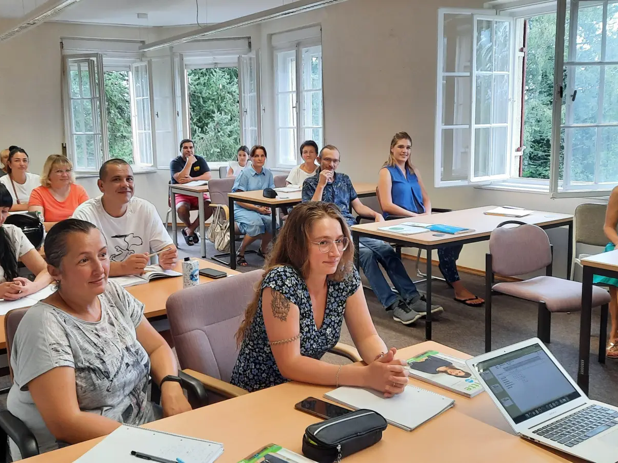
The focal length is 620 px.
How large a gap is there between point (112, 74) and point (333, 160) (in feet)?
16.9

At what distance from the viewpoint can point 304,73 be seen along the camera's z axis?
7.94 m

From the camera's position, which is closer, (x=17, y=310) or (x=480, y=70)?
(x=17, y=310)

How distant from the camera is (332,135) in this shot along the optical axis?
295 inches

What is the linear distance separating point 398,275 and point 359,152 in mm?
2756

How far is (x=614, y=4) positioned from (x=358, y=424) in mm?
4369

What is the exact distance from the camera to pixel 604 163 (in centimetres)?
483

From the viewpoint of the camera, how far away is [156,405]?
2013 mm

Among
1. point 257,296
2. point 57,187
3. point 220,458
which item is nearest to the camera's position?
point 220,458

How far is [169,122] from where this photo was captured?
896 cm

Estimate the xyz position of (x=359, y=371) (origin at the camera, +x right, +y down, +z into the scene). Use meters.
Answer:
(0.14, 0.38, 1.69)

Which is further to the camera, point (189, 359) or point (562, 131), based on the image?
point (562, 131)

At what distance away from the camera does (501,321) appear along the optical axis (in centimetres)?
450

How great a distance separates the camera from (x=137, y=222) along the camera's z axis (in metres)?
3.23

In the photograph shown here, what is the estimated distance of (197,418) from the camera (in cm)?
153

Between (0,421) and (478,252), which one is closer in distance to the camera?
(0,421)

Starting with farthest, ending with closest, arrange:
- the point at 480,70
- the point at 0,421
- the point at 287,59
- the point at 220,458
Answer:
1. the point at 287,59
2. the point at 480,70
3. the point at 0,421
4. the point at 220,458

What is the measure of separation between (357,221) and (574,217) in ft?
6.09

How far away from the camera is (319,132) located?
7840mm

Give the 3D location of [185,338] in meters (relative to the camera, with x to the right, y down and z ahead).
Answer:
(-0.42, 0.36, 2.08)

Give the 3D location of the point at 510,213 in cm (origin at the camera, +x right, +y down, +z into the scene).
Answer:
(155, -14, 483)

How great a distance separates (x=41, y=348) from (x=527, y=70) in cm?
543

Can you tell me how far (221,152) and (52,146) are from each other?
95.6 inches
